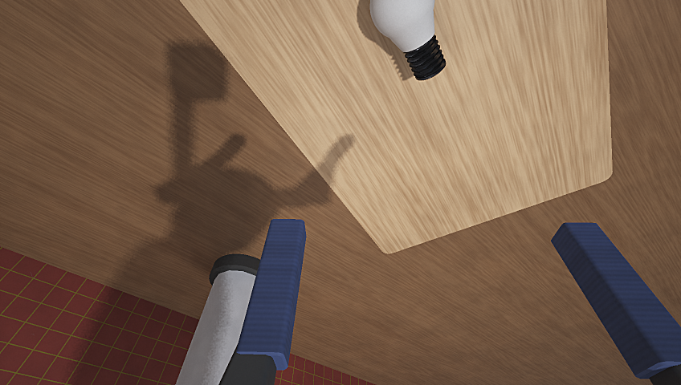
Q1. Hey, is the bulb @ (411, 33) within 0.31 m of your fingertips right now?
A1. yes

